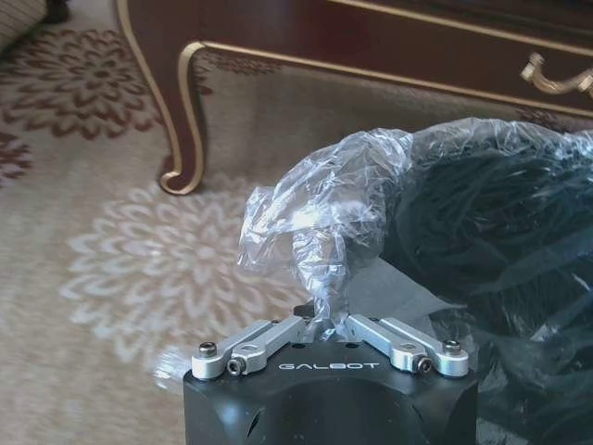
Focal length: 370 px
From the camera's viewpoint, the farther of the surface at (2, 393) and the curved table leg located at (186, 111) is the curved table leg located at (186, 111).
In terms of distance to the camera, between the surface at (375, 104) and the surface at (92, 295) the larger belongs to the surface at (375, 104).
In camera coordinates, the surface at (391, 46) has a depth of 54.4 centimetres.
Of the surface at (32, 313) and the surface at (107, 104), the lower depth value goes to the surface at (32, 313).
